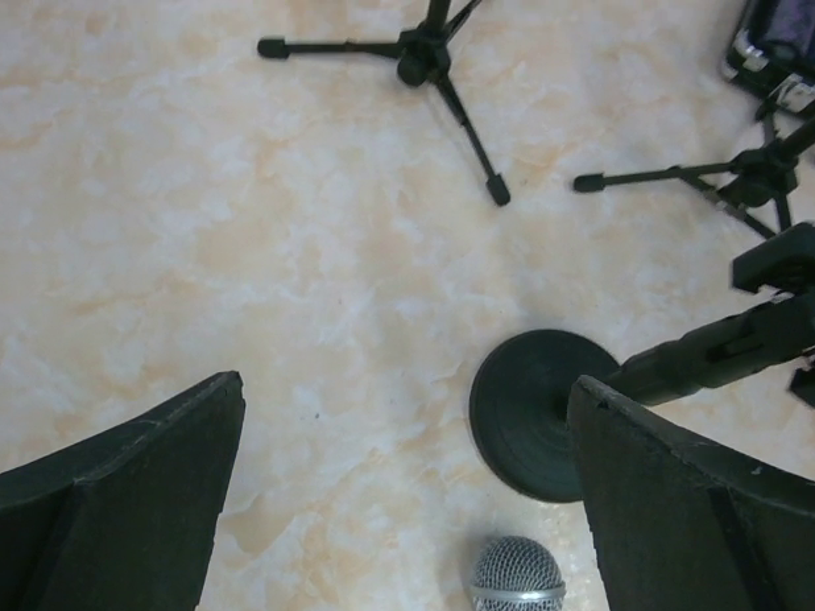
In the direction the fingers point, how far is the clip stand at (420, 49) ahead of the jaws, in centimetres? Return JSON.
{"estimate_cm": 32.0}
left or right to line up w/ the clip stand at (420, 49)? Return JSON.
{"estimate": "right"}
